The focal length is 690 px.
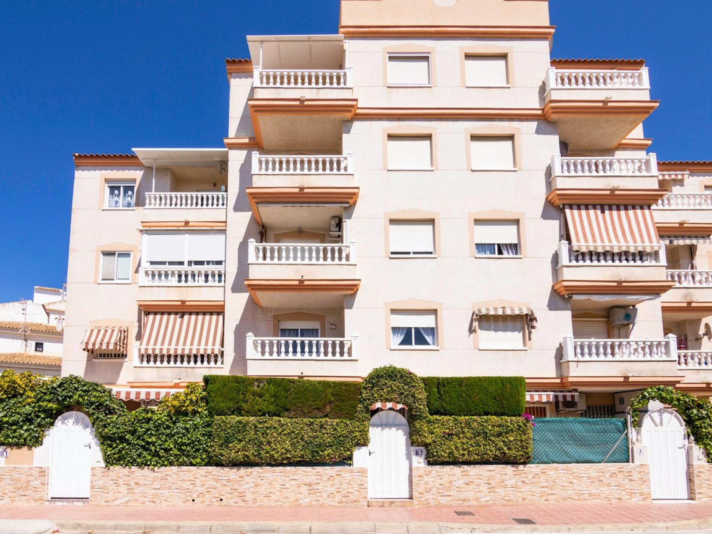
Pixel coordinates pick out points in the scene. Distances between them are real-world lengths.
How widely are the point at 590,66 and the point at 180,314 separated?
19078 millimetres

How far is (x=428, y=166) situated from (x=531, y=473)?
1154 cm

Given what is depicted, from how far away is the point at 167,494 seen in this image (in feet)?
62.5

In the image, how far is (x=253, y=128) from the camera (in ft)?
88.4

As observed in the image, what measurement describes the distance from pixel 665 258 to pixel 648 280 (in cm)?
270

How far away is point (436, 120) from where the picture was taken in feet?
85.2

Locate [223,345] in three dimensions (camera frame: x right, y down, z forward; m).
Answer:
(-4.93, 2.93, 25.72)

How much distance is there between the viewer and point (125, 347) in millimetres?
26772

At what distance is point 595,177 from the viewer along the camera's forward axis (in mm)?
25081

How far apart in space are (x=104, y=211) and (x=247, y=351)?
992 centimetres

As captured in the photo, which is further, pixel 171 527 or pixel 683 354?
pixel 683 354

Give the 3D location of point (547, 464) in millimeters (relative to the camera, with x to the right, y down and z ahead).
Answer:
(5450, 5633, 19999)

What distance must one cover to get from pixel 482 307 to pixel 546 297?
2337 millimetres

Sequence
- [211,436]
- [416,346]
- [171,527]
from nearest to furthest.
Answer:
[171,527], [211,436], [416,346]

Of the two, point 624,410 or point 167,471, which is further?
point 624,410

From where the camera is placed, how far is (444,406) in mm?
20425

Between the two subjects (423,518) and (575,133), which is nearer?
(423,518)

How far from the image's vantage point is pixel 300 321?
26176 millimetres

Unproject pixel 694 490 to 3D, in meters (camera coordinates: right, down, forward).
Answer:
(9.56, 6.31, 19.91)

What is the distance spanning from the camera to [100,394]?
19.7 metres

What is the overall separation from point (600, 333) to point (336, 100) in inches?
515

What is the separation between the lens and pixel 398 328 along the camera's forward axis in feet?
80.1

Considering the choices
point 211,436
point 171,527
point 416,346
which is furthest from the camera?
point 416,346
